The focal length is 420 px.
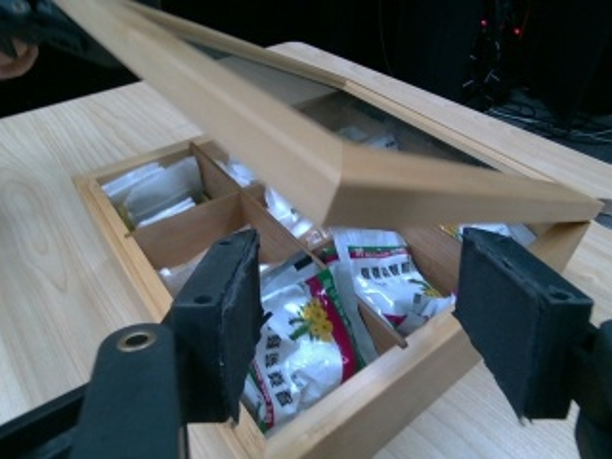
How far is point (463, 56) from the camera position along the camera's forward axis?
1.53 metres

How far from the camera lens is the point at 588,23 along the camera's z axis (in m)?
1.41

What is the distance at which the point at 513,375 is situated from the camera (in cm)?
7.4

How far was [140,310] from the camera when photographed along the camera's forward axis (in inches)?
11.15

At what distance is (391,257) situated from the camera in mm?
238

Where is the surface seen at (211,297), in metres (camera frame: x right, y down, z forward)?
(-0.016, 0.011, 0.071)

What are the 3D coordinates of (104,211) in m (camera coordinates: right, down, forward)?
(-0.117, -0.011, 0.246)

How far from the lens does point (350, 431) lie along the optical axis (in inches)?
6.50

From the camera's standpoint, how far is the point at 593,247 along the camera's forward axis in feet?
1.07

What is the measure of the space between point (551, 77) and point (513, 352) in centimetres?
197.5

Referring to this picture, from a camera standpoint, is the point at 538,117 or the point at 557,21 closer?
the point at 557,21

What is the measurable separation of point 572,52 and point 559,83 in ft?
0.44

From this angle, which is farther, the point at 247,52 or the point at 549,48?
the point at 549,48

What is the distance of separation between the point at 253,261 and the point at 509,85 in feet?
7.26

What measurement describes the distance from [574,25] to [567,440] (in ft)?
5.78

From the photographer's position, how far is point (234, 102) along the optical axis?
0.344 feet

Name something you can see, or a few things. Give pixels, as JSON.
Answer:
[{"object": "raised lid", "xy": [303, 163]}]

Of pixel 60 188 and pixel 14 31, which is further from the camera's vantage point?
pixel 60 188
